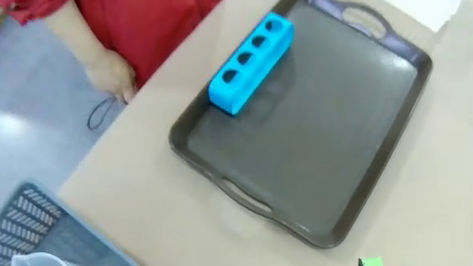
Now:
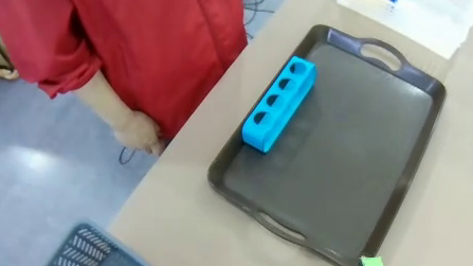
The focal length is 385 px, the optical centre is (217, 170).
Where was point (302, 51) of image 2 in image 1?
[280, 9]
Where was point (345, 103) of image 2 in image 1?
[323, 68]
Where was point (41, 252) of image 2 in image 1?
hidden
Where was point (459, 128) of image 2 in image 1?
[444, 104]
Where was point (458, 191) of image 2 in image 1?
[440, 170]
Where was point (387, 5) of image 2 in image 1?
out of view
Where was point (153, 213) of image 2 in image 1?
[109, 176]
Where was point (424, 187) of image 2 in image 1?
[404, 162]
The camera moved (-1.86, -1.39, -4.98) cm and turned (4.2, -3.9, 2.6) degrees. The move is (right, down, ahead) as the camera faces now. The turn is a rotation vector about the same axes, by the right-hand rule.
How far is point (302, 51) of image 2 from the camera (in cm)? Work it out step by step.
Match in image 1: (280, 9)
Lens distortion: too large to triangulate
Depth by eye ≈ 68.3 cm
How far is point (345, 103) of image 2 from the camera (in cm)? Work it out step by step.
Match in image 1: (323, 68)
Lens distortion: too large to triangulate
Depth by eye ≈ 64.6 cm
